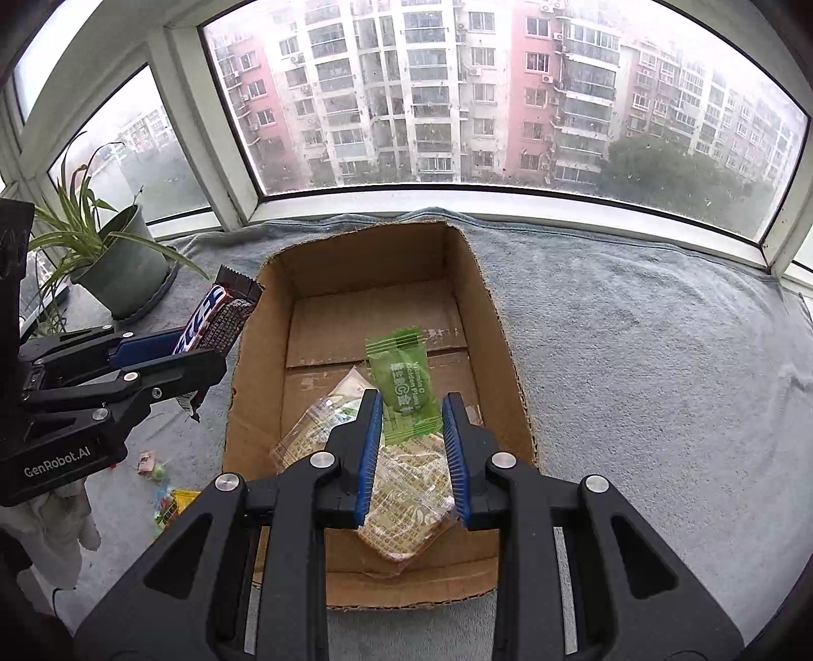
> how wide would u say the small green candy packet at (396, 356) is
20 mm
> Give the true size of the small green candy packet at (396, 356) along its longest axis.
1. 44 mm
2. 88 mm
1
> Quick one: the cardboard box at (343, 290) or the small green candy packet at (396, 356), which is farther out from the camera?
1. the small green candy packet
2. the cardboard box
2
